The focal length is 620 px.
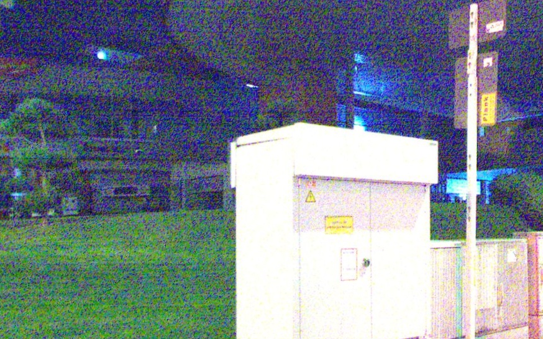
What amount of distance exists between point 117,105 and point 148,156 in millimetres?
10450

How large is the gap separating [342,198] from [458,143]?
4943cm

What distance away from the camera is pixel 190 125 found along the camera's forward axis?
175ft

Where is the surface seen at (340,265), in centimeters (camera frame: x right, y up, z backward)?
(46, -61, -404)

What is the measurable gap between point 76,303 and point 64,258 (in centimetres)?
178

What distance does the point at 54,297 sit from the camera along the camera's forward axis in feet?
20.4

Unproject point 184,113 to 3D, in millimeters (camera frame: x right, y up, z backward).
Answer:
(-8116, 5109, -62049)

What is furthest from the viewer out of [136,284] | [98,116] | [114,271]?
[98,116]

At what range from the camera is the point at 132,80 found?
5197cm

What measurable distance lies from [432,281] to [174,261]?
472cm

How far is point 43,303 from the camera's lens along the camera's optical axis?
238 inches

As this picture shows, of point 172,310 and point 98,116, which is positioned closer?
point 172,310

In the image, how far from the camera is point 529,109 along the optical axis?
54443mm

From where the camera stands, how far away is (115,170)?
6951 cm

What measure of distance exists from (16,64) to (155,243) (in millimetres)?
45553

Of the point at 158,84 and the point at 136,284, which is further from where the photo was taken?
the point at 158,84

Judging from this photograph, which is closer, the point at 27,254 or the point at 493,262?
the point at 493,262

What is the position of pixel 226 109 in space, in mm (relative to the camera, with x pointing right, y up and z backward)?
(-3699, 4966, -55326)

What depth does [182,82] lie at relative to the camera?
2101 inches

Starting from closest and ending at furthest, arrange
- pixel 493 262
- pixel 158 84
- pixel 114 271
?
pixel 493 262 < pixel 114 271 < pixel 158 84

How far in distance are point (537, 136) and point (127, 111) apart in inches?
1268

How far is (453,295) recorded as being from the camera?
17.3 ft

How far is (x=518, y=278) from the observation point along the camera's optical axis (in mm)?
5873
